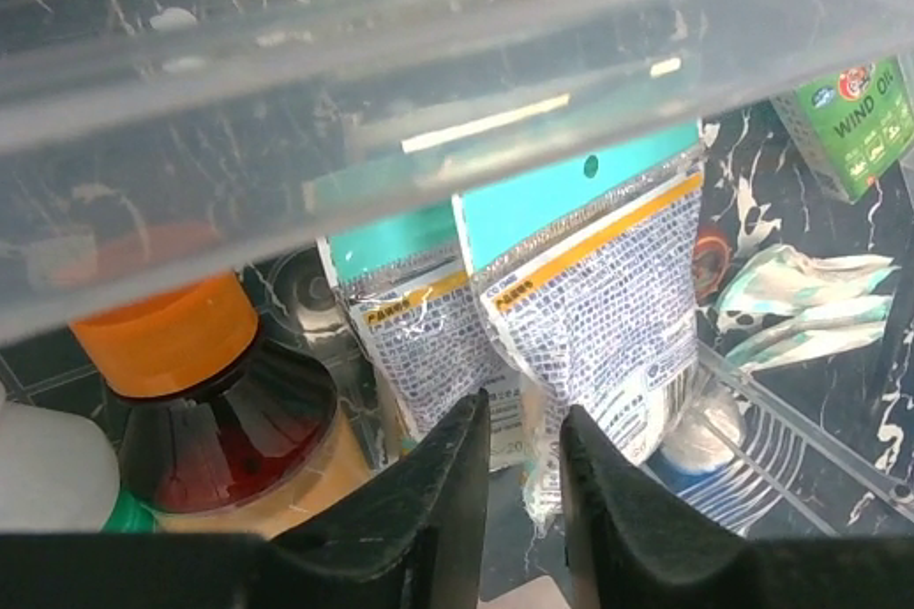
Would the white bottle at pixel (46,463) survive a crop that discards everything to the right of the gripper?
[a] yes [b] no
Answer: [a]
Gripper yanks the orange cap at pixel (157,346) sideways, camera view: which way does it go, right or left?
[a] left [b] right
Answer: [b]
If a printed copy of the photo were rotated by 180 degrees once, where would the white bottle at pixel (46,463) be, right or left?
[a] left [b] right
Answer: [b]
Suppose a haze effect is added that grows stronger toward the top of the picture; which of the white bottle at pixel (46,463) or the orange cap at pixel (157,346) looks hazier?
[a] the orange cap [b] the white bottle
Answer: [a]
